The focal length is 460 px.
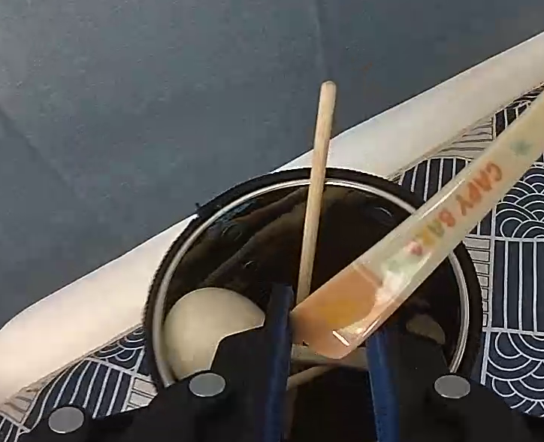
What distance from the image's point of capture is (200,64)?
269 millimetres

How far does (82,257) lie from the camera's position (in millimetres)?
337

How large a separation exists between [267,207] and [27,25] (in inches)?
6.36

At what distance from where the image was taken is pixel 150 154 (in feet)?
0.985

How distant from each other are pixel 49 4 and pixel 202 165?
16.2 cm

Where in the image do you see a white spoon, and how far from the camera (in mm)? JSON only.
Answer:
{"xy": [207, 321], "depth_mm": 150}

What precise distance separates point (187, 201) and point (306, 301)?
25.2 centimetres

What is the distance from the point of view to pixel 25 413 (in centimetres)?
29.1

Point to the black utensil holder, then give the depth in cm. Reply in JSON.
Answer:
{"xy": [459, 295], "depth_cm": 12.9}

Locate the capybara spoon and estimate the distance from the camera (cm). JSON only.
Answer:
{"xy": [457, 210], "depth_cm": 10.3}

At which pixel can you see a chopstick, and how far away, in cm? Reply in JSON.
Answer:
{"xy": [316, 189], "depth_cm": 15.4}

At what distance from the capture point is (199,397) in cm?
8.0

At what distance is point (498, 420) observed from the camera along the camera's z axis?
0.222ft

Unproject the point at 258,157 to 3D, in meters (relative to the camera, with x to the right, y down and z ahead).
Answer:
(-0.011, -0.048, 0.350)

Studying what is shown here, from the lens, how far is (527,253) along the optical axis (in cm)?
29.0

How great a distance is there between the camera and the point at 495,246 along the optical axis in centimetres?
29.9

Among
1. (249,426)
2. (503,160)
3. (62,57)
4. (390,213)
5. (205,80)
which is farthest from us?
(205,80)

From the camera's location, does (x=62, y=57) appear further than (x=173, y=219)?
No

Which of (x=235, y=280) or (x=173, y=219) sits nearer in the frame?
(x=235, y=280)

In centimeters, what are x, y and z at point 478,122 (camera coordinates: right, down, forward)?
(17.7, -8.3, 36.5)
